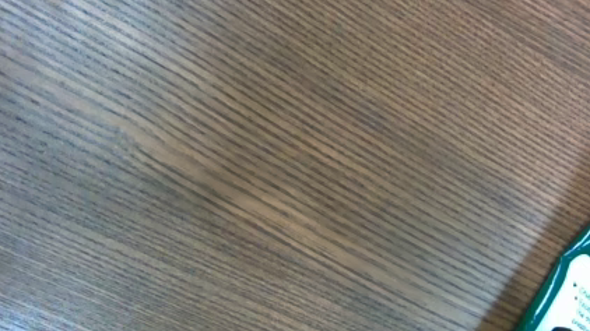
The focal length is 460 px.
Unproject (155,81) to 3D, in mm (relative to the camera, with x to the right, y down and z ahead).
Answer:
(-44, -26, 147)

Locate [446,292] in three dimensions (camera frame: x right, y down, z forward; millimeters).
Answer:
(54, 45, 158)

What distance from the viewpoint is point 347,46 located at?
15.1 cm

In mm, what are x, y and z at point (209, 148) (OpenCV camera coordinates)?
(-28, -5, 149)

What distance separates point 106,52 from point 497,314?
161mm

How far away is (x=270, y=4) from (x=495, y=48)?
0.077m

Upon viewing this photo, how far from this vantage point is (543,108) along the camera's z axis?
15.7 cm

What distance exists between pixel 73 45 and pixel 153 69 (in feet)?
0.082

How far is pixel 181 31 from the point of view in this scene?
14.7 cm

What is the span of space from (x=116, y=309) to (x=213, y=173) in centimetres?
5.6

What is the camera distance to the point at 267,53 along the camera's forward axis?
0.490ft

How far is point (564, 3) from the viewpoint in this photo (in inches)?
6.16

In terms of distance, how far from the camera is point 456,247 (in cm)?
15.8

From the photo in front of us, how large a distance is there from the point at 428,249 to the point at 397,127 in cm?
4.4

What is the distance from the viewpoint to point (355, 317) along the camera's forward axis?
0.156 metres

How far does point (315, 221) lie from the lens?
153mm

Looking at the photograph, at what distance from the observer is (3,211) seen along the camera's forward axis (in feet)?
0.478

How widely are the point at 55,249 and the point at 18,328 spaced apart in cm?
3.0
